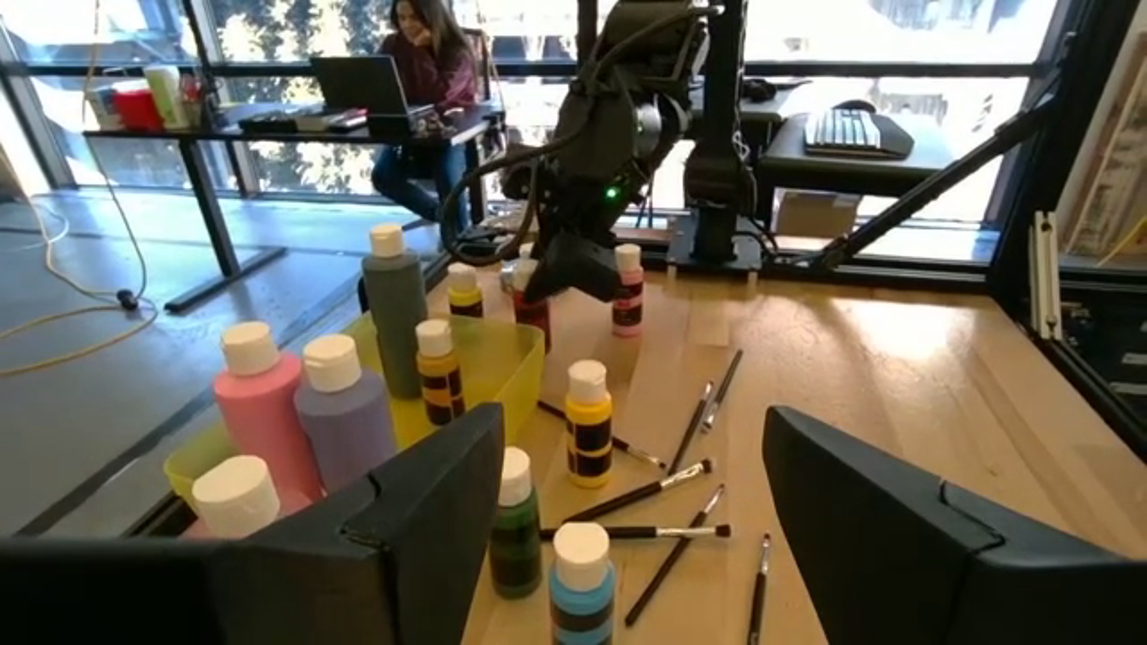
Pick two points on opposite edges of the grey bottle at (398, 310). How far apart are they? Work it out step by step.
Physical size ≈ 16.2 cm
Edges: (382, 226), (416, 397)
Apparent size = √((416 − 382)² + (397 − 226)²) = 174 px
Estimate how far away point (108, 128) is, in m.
2.166
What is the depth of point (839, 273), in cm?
76.1
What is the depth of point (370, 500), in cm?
6.7
